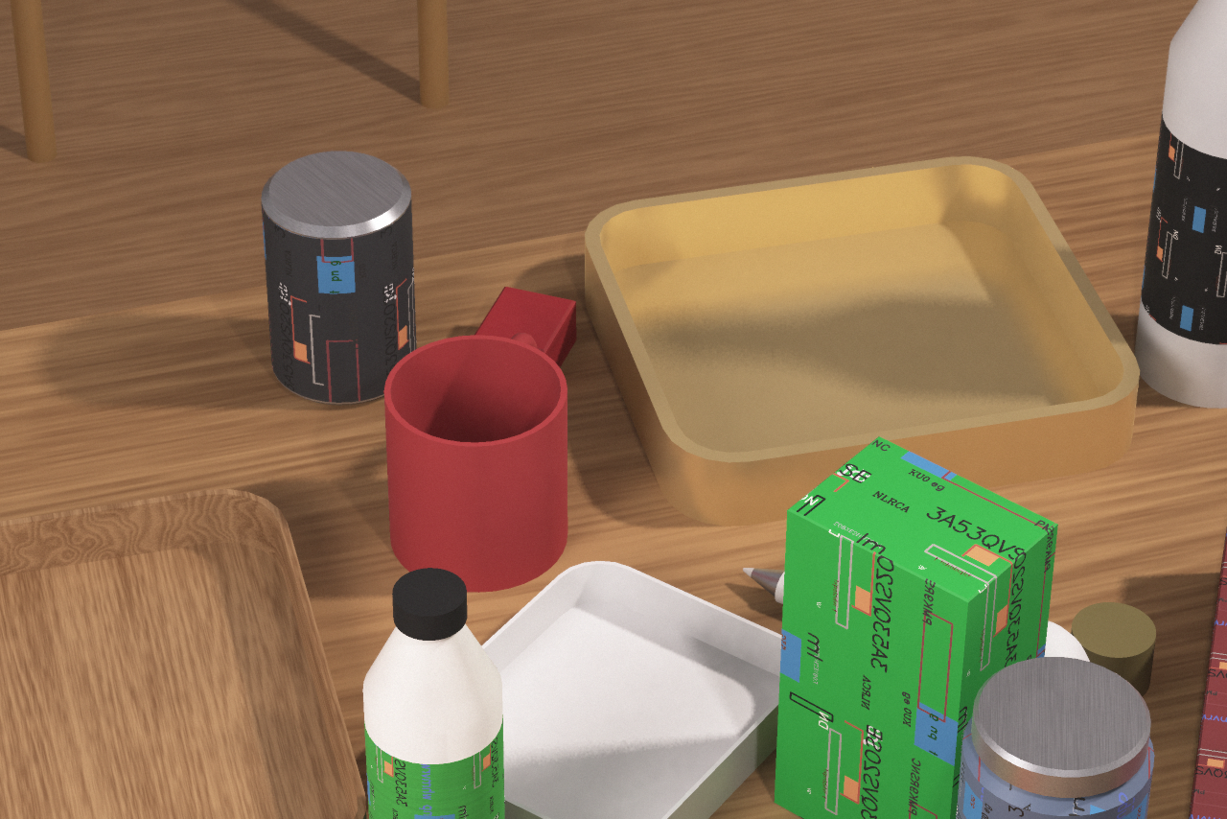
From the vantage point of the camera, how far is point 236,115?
3.525m

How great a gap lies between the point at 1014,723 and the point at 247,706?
39.3 centimetres

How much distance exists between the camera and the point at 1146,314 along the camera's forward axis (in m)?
1.851

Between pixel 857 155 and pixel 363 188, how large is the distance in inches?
67.27

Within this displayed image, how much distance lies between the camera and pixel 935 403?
185.0 cm

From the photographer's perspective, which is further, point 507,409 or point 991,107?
point 991,107

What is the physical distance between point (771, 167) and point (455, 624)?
2020mm

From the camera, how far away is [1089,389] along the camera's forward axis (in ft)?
6.102

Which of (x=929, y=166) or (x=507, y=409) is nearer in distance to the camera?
(x=507, y=409)

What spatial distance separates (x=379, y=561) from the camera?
1.755 m

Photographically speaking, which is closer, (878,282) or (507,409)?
(507,409)

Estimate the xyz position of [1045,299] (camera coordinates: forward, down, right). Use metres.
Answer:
(1.921, -0.057, 0.226)

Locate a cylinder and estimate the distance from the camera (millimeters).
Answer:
(1118,641), 1668 millimeters

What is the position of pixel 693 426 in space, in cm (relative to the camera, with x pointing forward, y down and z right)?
(183.4, 0.8, 4.0)

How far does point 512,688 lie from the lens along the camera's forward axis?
168.0cm

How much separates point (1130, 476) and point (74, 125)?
1892 millimetres

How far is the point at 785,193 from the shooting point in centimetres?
193.9

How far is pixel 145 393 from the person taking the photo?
185.8 centimetres

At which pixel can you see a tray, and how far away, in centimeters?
(854,334), 189.6 centimeters
